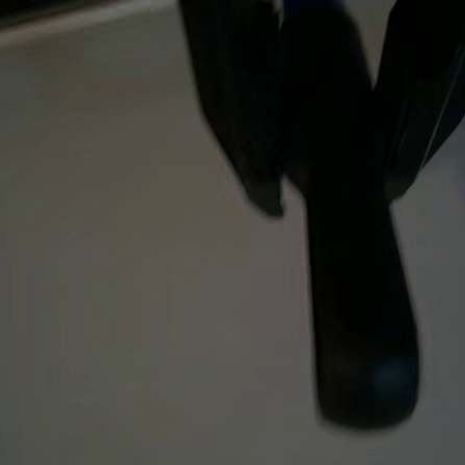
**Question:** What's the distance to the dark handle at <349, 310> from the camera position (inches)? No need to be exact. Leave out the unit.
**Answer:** 2

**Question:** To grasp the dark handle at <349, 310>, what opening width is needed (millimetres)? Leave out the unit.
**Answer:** 14

